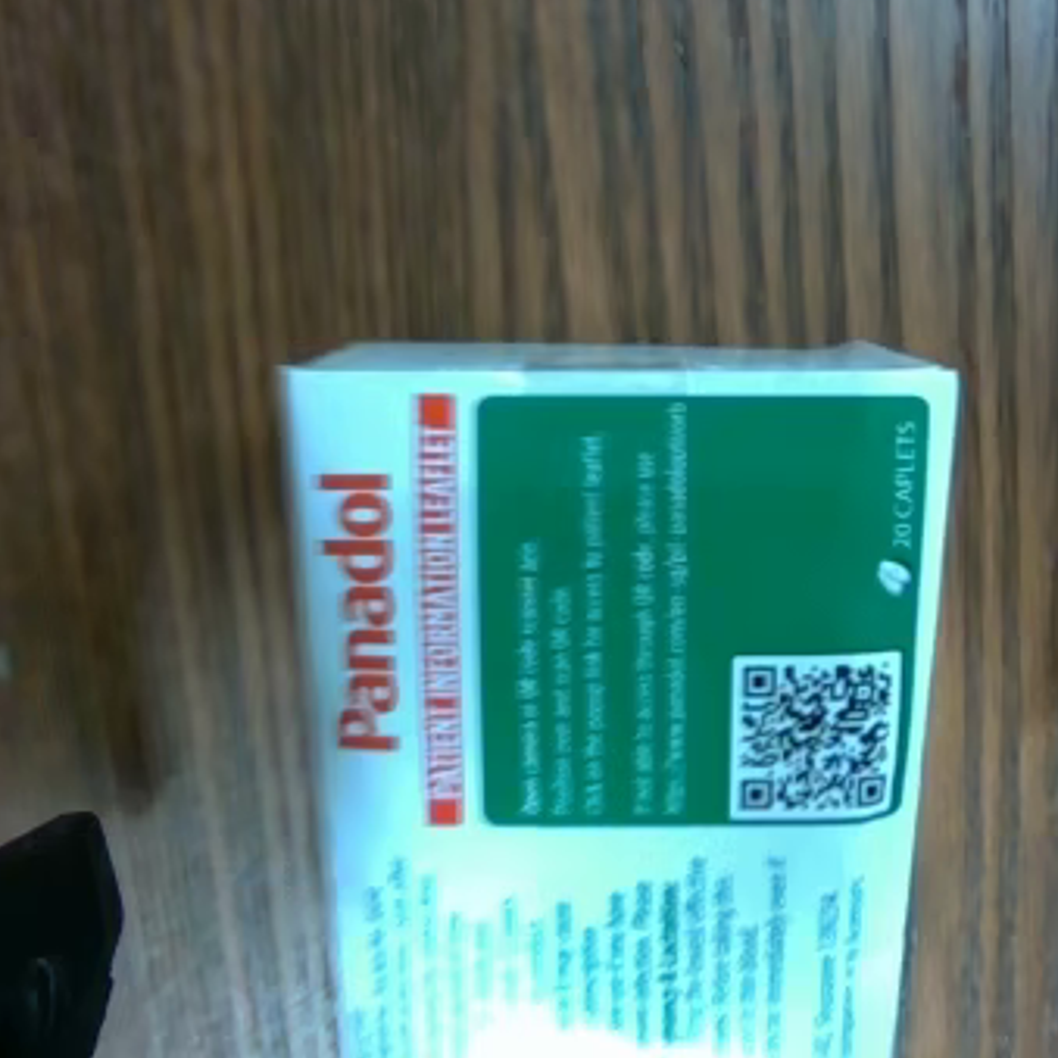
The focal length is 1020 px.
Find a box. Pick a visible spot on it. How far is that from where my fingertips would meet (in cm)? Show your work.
Where the fingertips would meet: pixel (625, 867), depth ≈ 9.5 cm
Box: pixel (619, 529), depth ≈ 7.7 cm
Ahead = object depth - fingertip depth = 7.7 - 9.5 = -1.8 cm
Right of the fingertips ≈ 0.0 cm
Down from the fingertips ≈ -3.2 cm
Distance = √(ahead² + right² + down²) = √((-1.8)² + 0.0² + (-3.2)²) = 3.7 cm
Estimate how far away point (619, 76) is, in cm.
9.6
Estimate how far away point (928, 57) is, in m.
0.097
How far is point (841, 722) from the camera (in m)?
0.080
